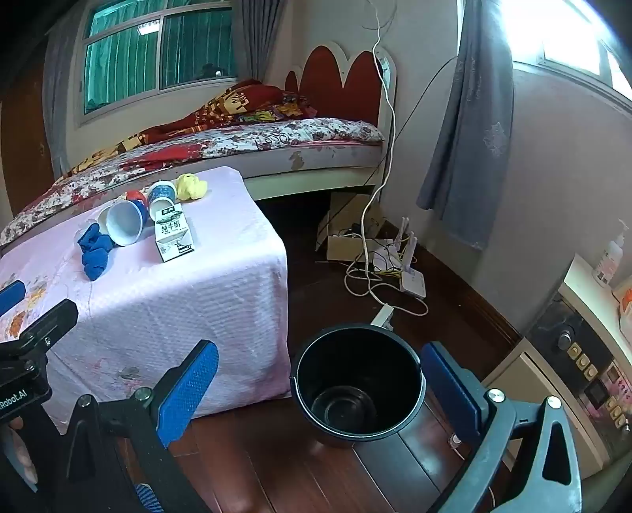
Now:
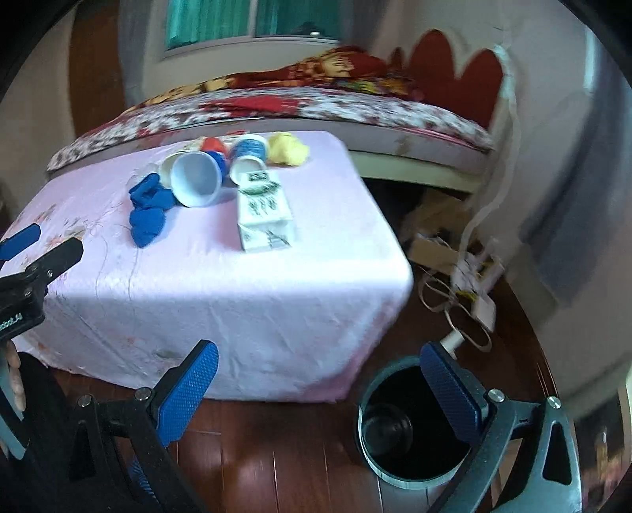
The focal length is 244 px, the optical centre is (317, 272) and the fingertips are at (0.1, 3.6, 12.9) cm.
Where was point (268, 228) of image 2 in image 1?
[177, 241]
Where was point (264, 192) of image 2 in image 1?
[171, 219]
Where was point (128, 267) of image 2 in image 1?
[86, 295]
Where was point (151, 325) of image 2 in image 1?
[110, 341]
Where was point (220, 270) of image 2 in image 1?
[150, 278]
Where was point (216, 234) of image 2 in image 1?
[144, 257]
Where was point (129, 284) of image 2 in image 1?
[89, 305]
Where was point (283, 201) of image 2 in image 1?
[183, 220]
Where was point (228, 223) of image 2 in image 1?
[151, 248]
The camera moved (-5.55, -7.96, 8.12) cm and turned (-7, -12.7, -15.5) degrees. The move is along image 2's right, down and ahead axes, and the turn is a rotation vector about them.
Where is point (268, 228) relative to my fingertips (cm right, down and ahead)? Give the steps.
Same point in image 1: (177, 241)
Lens distortion: too large to triangulate
Depth ≈ 23.8 cm
Right of the camera ≈ -5.0 cm
Down from the camera ≈ -4.4 cm
Offset = (right, down, depth) − fingertips = (-5.0, -4.4, 23.8) − (0.1, 3.6, 12.9) = (-5.1, -8.0, 10.9) cm
Between the fingers? no
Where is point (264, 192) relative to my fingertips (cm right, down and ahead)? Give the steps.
Same point in image 1: (171, 219)
Lens distortion: too large to triangulate
Depth ≈ 26.6 cm
Right of the camera ≈ -6.2 cm
Down from the camera ≈ -9.3 cm
Offset = (right, down, depth) − fingertips = (-6.2, -9.3, 26.6) − (0.1, 3.6, 12.9) = (-6.3, -12.9, 13.7) cm
Between the fingers? no
